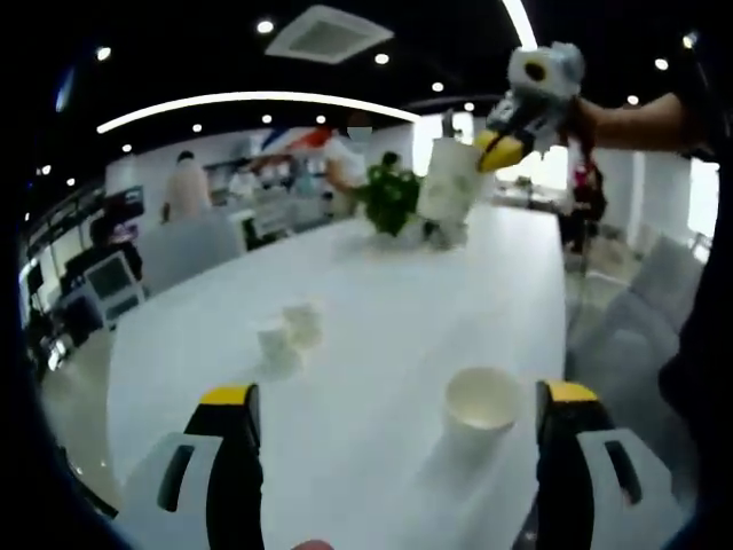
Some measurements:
> Determine whether pixel 519,440 is positioned at a distance of less than 0.55 m from the camera.
yes
> Along the viewing direction, how far away is pixel 285,424 (m)?
0.264 m
> How far apart, point to point, are pixel 519,440 and pixel 507,297 (m)?
0.368 m
> How far is pixel 214,242 from where the picture was taken (m)?
0.880 m
